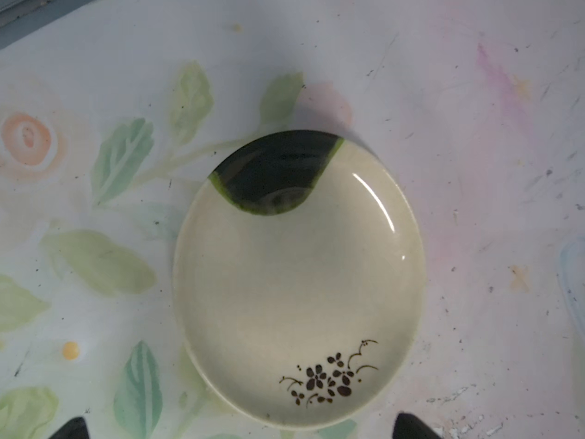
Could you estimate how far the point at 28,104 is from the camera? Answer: 5.4 in
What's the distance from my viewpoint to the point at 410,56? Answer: 9.4 in
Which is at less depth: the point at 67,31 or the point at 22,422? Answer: the point at 22,422
